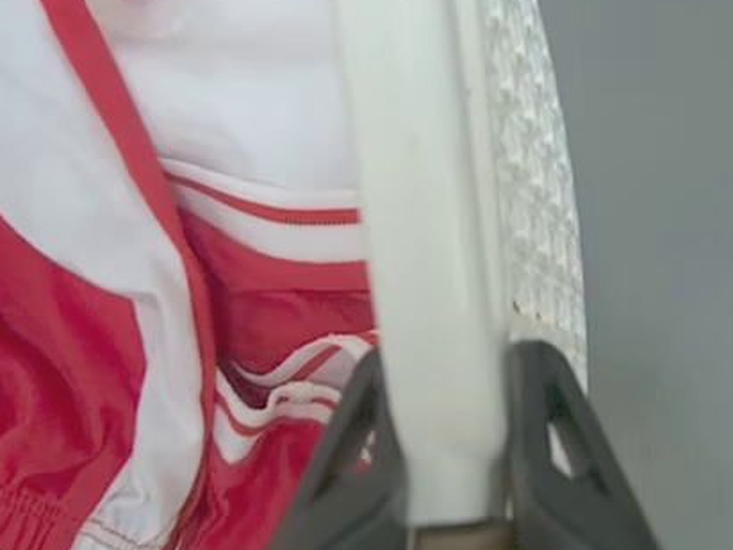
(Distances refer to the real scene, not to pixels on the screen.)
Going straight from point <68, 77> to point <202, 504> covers 112 mm.
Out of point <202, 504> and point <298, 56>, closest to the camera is point <298, 56>.
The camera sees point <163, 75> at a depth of 208 mm.
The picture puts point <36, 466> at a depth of 214 mm.
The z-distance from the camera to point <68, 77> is 207 mm.
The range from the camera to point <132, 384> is 223 mm.
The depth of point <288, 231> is 208 mm.
